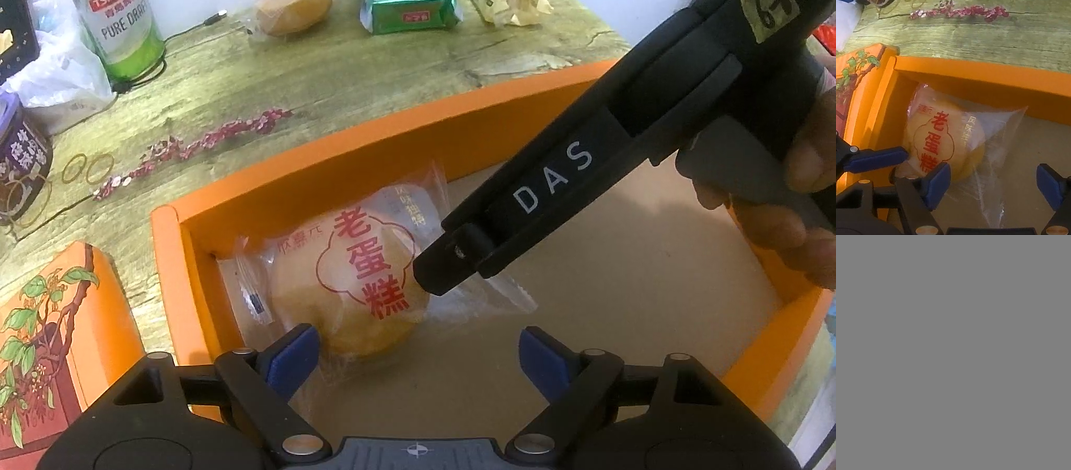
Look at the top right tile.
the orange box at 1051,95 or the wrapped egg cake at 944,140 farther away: the wrapped egg cake
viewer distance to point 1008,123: 16 centimeters
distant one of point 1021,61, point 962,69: point 1021,61
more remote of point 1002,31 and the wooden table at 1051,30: point 1002,31
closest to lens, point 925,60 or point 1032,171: point 1032,171
